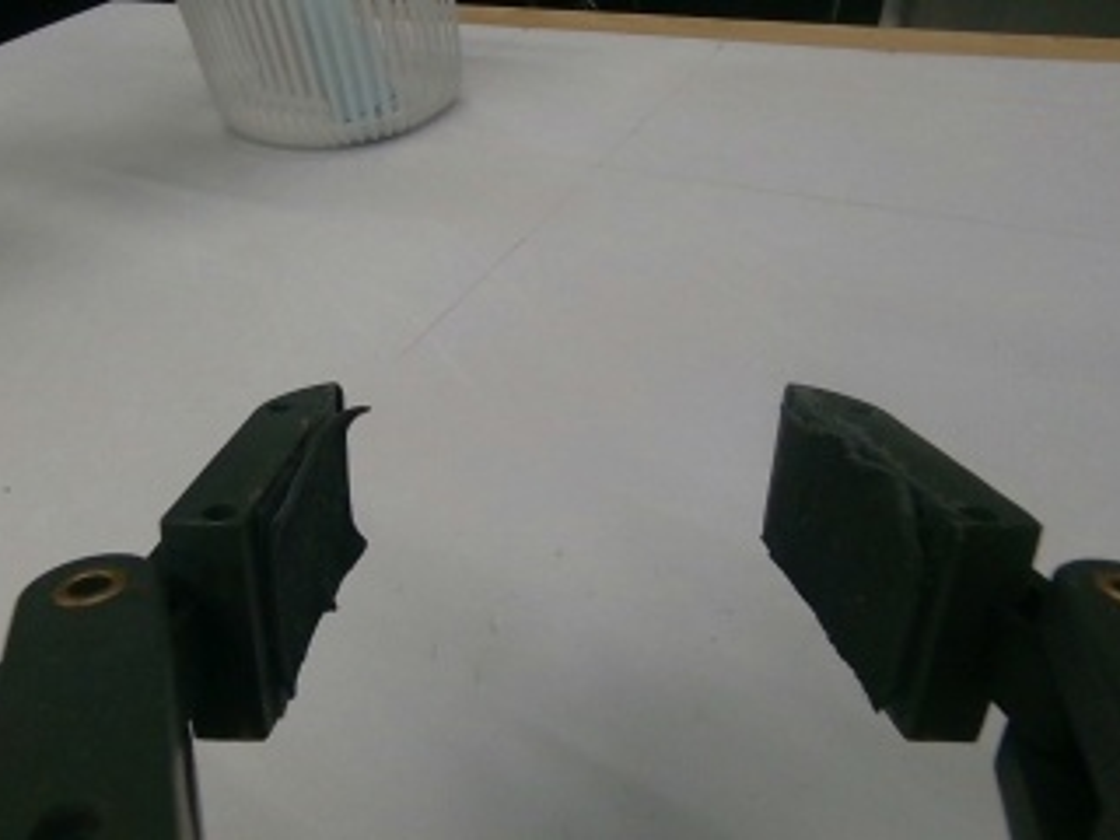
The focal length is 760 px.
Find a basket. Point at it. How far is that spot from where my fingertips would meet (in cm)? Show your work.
Where the fingertips would meet: pixel (559, 464), depth ≈ 11.2 cm
Basket: pixel (323, 71), depth ≈ 31.2 cm
Forward = object depth - fingertip depth = 31.2 - 11.2 = 20.0 cm
Right of the fingertips ≈ -8.1 cm
Down from the fingertips ≈ -15.0 cm
Distance = √(forward² + right² + down²) = √(20.0² + (-8.1)² + (-15.0)²) = 26.3 cm
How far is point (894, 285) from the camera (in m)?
0.227
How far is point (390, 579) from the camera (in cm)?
17.0
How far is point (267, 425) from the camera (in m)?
0.086
